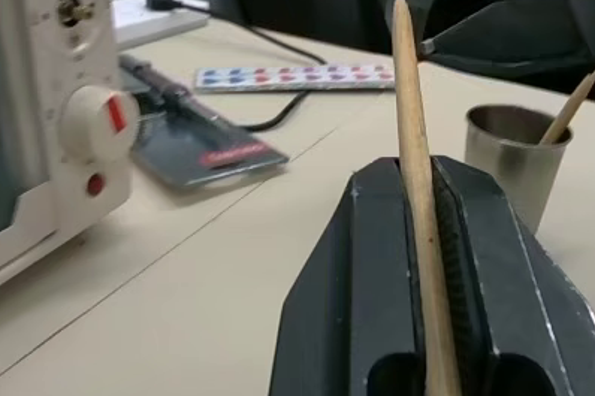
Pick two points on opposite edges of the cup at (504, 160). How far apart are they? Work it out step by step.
Real size ~ 6.1 cm
Opposite edges: (465, 146), (555, 178)
Size in the image = sqrt((555 - 465)**2 + (178 - 146)**2) = 96 px
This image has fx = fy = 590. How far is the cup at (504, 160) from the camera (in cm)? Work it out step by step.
Distance from the camera = focal length * real size / size in the image = 590 * 6.1 / 96 = 37.5 cm
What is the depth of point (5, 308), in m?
0.310
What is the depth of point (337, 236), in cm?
7.4
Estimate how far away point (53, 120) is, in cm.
28.6
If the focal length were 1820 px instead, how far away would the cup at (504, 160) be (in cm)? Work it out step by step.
Distance from the camera = focal length * real size / size in the image = 1820 * 6.1 / 96 = 115.6 cm
